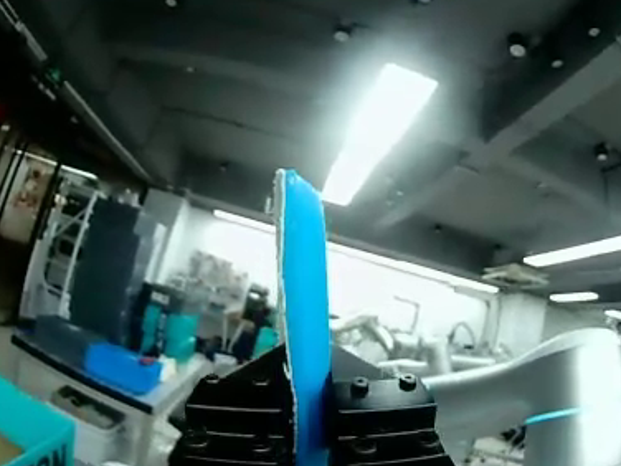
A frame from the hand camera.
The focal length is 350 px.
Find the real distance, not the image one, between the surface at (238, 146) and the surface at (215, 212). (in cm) About 126.2 centimetres.
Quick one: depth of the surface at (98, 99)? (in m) About 2.754 metres.
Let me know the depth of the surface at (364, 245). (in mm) About 4462 millimetres.
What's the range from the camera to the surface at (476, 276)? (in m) About 4.501 metres.
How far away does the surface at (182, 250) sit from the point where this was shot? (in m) About 4.559 metres.
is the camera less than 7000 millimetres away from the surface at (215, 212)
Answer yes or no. Yes.
